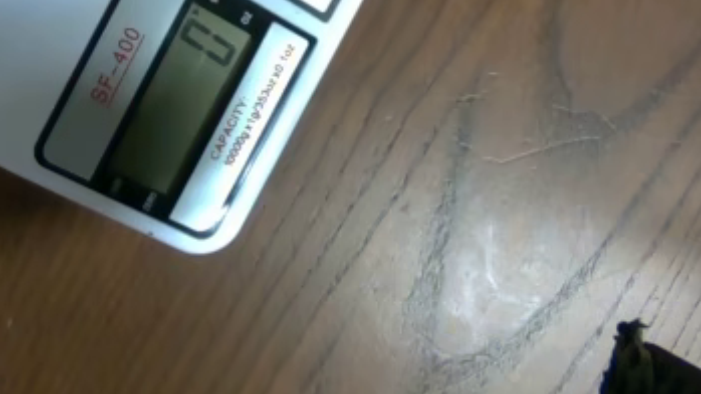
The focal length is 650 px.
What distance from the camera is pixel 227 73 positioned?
18.3 cm

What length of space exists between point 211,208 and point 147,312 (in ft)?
0.147

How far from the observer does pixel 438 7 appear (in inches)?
8.29

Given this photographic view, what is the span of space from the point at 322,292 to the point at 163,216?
6.0 centimetres

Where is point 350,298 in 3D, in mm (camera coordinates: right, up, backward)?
(-1, -33, -220)

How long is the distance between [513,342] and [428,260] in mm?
43

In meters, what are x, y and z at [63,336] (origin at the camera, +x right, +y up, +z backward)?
(-0.091, -0.044, -0.202)

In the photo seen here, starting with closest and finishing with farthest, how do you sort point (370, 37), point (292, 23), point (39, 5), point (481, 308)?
point (39, 5), point (292, 23), point (370, 37), point (481, 308)

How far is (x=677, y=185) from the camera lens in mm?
239

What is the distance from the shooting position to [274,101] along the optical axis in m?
0.189

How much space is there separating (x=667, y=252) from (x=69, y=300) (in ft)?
0.673

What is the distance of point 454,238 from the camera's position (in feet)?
0.737

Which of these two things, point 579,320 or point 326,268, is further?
point 579,320

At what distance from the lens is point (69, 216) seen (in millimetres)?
197

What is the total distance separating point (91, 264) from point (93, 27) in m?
0.075

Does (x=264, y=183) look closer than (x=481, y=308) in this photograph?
Yes

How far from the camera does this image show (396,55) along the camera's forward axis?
0.690 ft

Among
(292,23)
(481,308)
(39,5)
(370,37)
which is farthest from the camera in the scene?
(481,308)

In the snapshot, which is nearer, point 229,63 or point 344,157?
point 229,63

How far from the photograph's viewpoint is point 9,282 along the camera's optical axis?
0.196 meters

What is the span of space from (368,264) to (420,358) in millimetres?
38

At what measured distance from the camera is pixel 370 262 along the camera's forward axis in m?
0.219

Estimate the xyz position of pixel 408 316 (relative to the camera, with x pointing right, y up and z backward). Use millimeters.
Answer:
(19, -40, -225)
